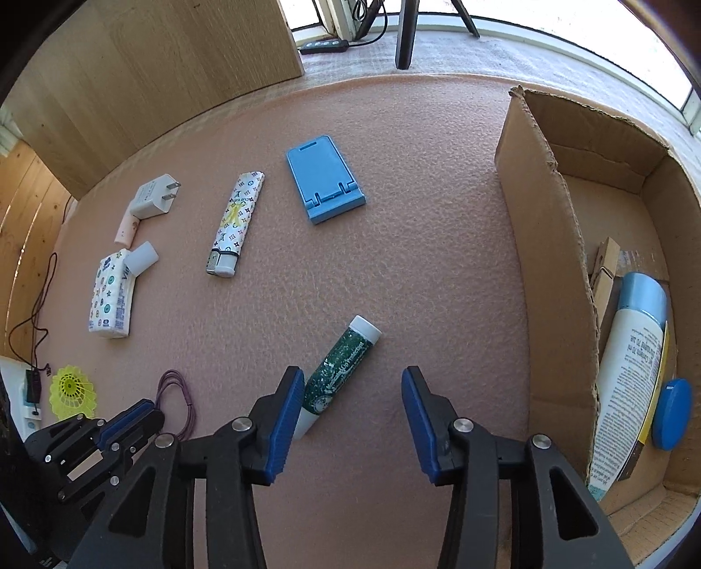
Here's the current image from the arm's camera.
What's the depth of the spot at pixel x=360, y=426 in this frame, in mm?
Estimated at 127 mm.

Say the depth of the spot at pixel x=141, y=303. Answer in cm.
18.0 cm or so.

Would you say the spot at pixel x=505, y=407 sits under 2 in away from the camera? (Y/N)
N

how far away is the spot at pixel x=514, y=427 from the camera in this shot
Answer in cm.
Roughly 11.0 cm from the viewpoint.

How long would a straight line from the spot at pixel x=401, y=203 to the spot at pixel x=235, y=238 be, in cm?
~10.7 cm

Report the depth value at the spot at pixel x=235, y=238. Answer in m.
0.160 m or so.

